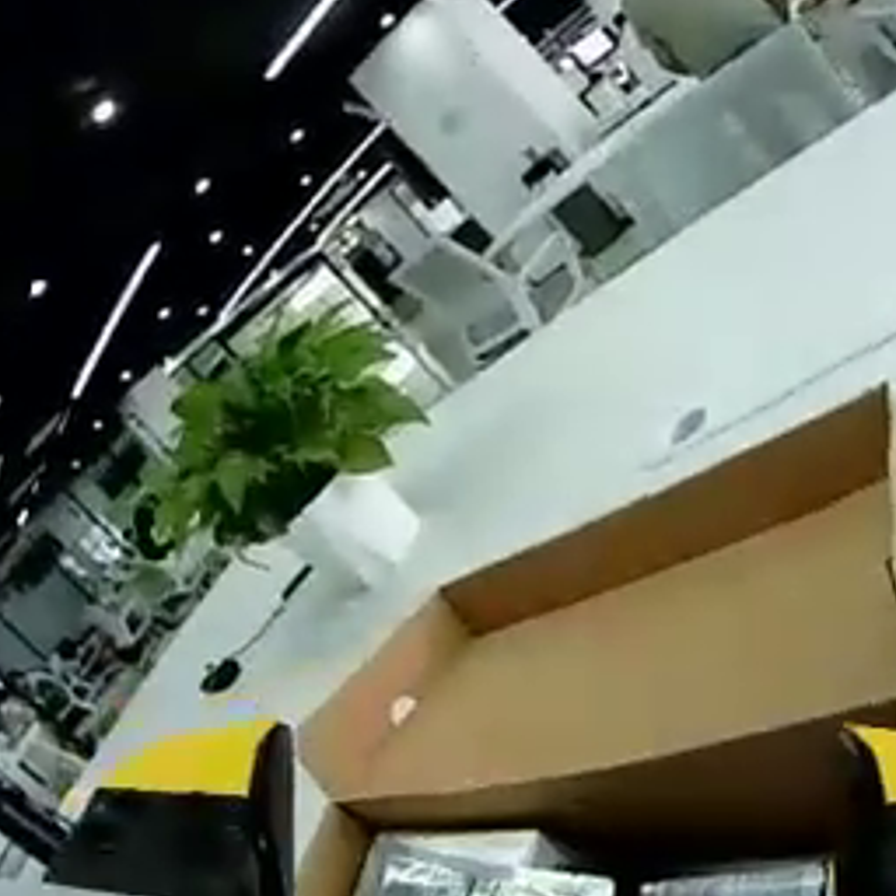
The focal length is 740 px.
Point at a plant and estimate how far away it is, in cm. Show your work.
Pixel: (306, 411)
Edges: (227, 368), (314, 500)
Apparent size = sqrt((314 - 227)^2 + (500 - 368)^2) = 158 px
Real size: about 18.2 cm
Depth = focal length * real size / apparent size = 740 * 18.2 / 158 = 85.2 cm
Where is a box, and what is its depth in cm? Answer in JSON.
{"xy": [747, 575], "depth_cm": 31.0}
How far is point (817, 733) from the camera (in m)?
0.184
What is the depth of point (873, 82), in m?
2.281
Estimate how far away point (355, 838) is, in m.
0.318
